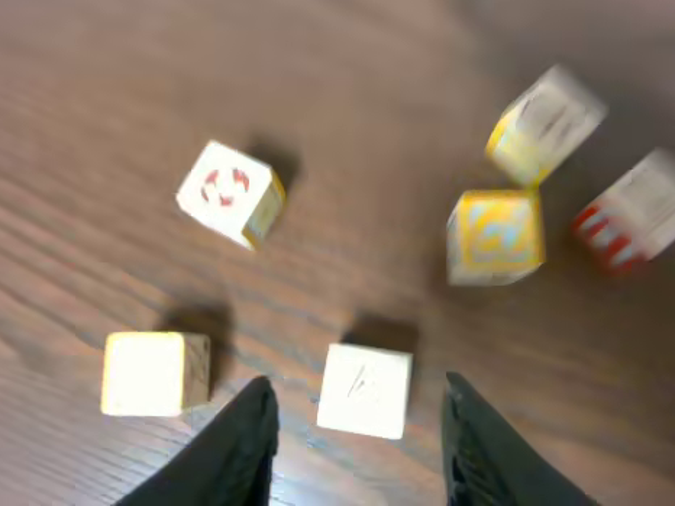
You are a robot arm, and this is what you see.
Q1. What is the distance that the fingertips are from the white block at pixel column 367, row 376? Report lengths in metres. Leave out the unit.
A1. 0.074

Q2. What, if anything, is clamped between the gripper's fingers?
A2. Nothing

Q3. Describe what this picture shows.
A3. A slightly blurry view from above shows six small, light-coloured cubes, some with yellow or red markings, scattered on brown wood with two black gripper fingers at the bottom edge.

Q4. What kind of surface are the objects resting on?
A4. A brown wooden surface

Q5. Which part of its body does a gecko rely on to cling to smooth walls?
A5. A gecko clings to smooth walls with its toe pads.

